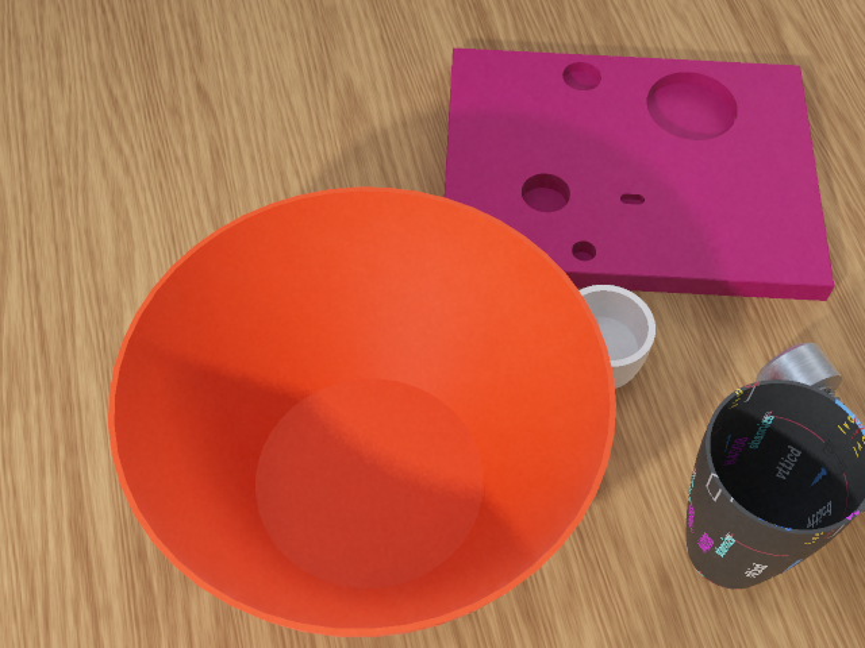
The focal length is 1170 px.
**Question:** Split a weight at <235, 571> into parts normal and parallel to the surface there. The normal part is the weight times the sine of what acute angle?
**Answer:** 28 degrees

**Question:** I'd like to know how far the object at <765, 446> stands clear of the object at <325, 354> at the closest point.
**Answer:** 3 centimeters

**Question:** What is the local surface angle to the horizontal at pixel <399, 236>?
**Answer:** 69 degrees

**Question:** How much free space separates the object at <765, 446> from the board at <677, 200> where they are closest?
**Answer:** 10 centimeters

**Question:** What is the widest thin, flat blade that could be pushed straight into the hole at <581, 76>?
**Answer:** 2 centimeters

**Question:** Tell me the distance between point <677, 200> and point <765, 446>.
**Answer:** 15 centimeters

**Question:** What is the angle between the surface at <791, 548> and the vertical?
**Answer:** 3 degrees

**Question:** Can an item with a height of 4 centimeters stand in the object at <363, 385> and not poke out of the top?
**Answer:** yep

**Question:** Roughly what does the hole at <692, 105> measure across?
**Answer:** 4 centimeters

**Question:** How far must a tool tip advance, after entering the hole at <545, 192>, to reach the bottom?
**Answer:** 1 centimeter

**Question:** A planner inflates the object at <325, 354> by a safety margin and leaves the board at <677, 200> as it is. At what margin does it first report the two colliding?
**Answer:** 4 centimeters

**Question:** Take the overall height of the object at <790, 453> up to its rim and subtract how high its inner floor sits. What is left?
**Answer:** 8 centimeters

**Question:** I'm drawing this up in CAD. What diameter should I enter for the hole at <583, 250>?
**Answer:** 1 centimeter

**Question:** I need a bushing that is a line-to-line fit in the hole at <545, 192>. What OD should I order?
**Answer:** 2 centimeters

